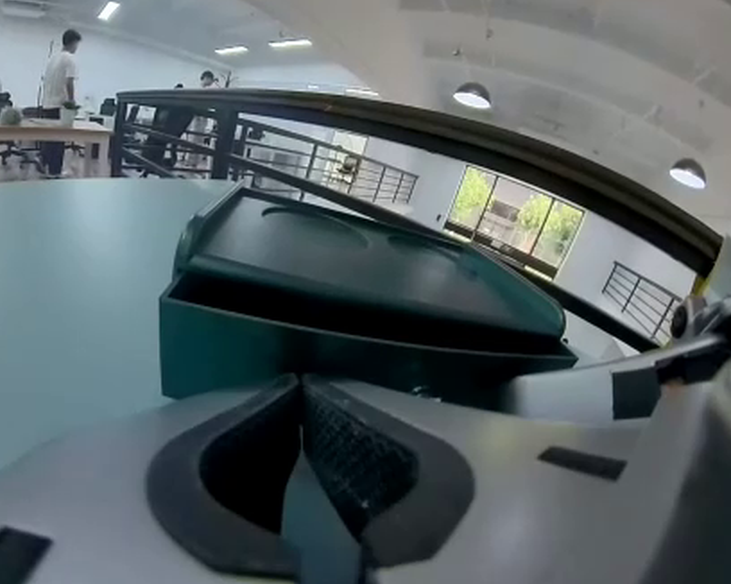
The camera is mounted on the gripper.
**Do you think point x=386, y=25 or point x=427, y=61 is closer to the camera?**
point x=386, y=25

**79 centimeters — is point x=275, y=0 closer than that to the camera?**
No

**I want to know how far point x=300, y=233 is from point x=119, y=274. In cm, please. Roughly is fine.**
15

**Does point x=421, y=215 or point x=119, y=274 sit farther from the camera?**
point x=421, y=215

